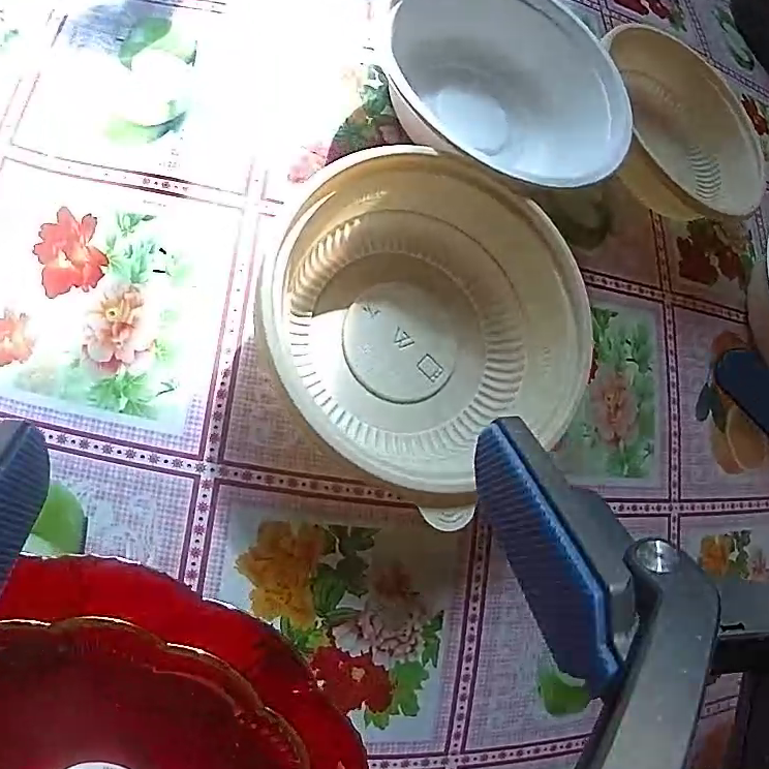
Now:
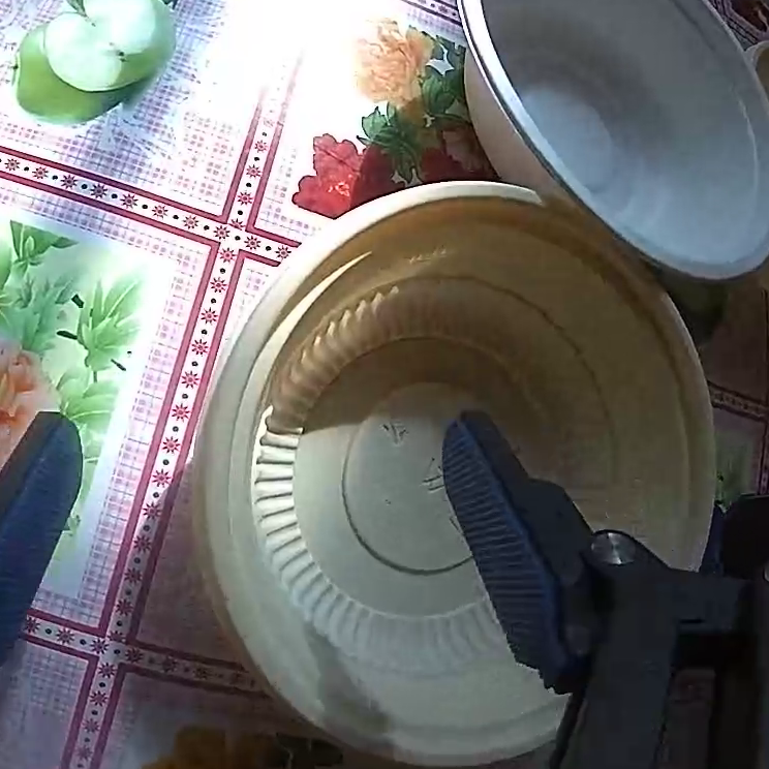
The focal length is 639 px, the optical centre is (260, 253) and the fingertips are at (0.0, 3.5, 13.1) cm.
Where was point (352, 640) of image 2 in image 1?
[367, 445]
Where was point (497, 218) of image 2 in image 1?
[411, 166]
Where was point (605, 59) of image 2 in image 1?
[494, 60]
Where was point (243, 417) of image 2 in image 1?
[274, 310]
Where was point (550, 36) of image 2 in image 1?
[451, 52]
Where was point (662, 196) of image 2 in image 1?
[542, 148]
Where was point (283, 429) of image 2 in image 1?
[301, 314]
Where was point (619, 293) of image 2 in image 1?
[502, 205]
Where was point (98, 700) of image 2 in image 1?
[202, 508]
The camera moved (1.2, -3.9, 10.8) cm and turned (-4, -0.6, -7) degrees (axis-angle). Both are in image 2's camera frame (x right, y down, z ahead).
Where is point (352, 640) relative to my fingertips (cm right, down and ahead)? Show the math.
In image 1: (367, 445)
Lens distortion: too large to triangulate
Depth by eye ≈ 14.5 cm
Right of the camera ≈ 2.4 cm
Down from the camera ≈ 10.2 cm
From the fingertips = (right, down, depth) - fingertips = (2.4, 10.2, 14.5) - (0.0, 3.5, 13.1) = (2.4, 6.7, 1.4) cm
Would closing now pinch that exact spot? no
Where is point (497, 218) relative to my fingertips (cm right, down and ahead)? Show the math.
In image 1: (411, 166)
Lens distortion: small
Without the rotation = (411, 166) rotated by (4, 0.6, 7) degrees = (432, 140)
Shift in y = 140 - 218 = -78 px
Pixels from centre = 140 - 253 = -113 px
Depth = (focal length · move down - pixels from centre · move ahead) / shift = (639 · (-3.9) - (-113) · 10.8) / (-78) = (-2492.1 - (-1220.4)) / (-78) = -1271.7 / (-78) = 16.3 cm
Right of the camera ≈ 6.4 cm
Down from the camera ≈ -0.9 cm
From the fingertips = (right, down, depth) - fingertips = (6.4, -0.9, 16.3) - (0.0, 3.5, 13.1) = (6.4, -4.4, 3.2) cm
Would closing now pinch that exact spot? no
